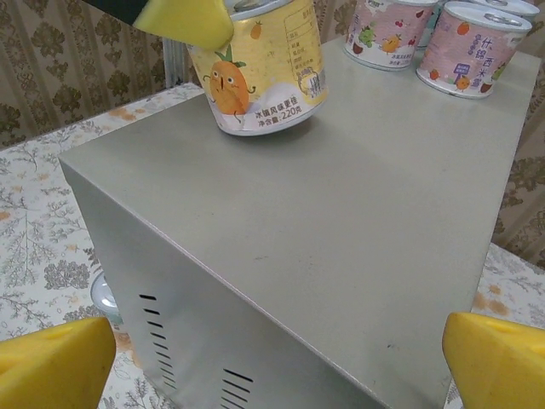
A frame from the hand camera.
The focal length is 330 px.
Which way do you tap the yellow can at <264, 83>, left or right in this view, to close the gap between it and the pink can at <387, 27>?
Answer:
right
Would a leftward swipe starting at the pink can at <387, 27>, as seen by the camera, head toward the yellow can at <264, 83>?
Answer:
yes
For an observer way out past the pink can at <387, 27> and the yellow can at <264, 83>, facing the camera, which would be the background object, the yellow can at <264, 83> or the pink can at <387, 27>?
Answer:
the yellow can
